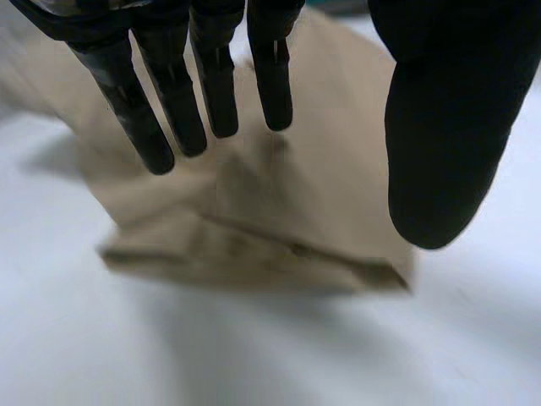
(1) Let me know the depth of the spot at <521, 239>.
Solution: 329 mm.
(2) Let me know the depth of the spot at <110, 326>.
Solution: 306 mm.
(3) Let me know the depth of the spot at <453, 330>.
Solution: 281 mm.
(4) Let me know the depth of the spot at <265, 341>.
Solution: 290 mm.
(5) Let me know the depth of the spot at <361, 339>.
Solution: 284 mm.
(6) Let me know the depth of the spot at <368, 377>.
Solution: 262 mm.
